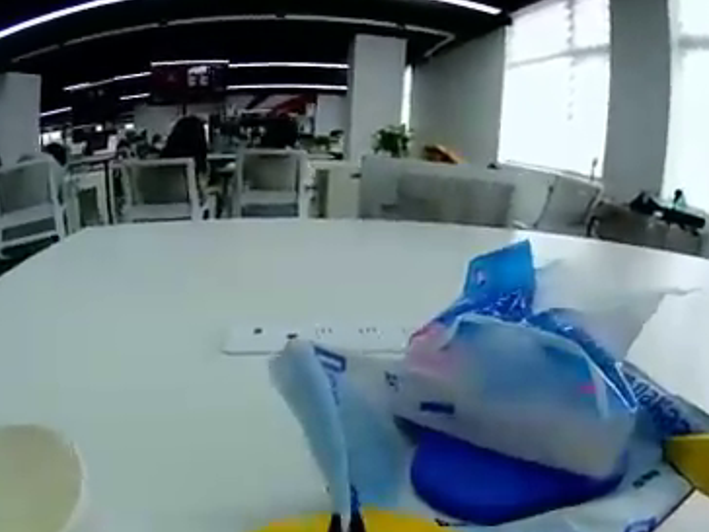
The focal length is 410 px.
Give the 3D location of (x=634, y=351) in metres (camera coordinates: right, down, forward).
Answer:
(0.326, 0.090, 0.391)

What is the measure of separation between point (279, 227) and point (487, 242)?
44.4 centimetres

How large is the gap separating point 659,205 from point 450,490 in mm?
2192

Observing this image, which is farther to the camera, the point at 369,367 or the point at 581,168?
the point at 581,168

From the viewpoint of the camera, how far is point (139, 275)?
52.2 centimetres

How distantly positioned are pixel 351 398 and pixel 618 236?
2328 millimetres

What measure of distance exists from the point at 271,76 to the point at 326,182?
3512mm

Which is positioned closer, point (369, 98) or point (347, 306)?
point (347, 306)

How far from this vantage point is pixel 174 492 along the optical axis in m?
0.189

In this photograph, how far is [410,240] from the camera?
791mm

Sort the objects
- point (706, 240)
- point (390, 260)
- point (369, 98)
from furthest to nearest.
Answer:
1. point (369, 98)
2. point (706, 240)
3. point (390, 260)

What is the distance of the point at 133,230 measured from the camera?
0.794m

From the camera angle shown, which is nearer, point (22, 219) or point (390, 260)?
point (390, 260)

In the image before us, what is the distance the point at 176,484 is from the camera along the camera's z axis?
7.65 inches

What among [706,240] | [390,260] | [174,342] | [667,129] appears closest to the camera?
[174,342]

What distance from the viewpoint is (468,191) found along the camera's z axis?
3.485 ft

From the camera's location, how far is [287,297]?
0.478 meters

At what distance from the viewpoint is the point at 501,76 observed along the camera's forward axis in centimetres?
371.7

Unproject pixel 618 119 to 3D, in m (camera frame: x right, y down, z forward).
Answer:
(1.734, -1.033, 2.208)

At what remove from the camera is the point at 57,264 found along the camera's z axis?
0.568 metres

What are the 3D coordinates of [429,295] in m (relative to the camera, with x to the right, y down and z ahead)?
(0.095, 0.036, 0.514)

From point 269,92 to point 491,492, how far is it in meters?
5.787

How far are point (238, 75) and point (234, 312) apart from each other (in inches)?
217.08
